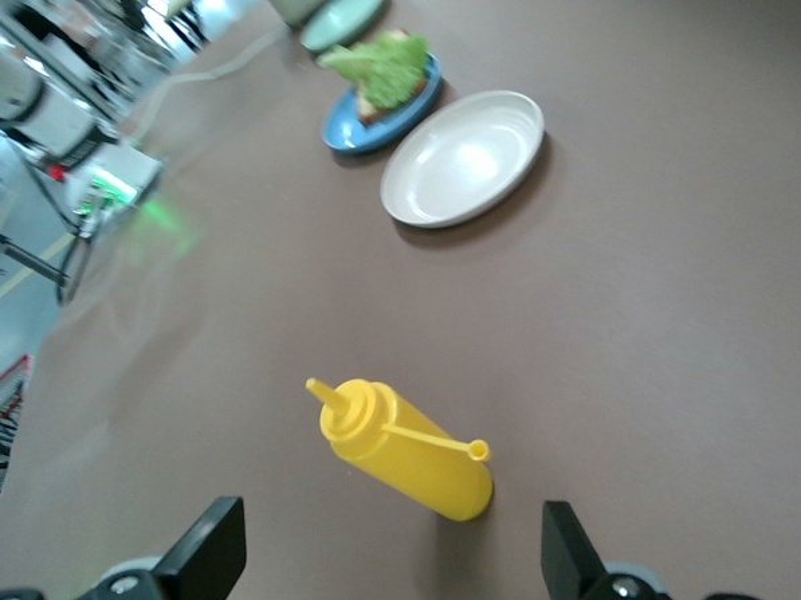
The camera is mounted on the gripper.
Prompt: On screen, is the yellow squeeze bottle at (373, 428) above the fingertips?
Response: Yes.

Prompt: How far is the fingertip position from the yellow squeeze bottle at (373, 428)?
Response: That's about 12 centimeters.

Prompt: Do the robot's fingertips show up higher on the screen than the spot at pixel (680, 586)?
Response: Yes.

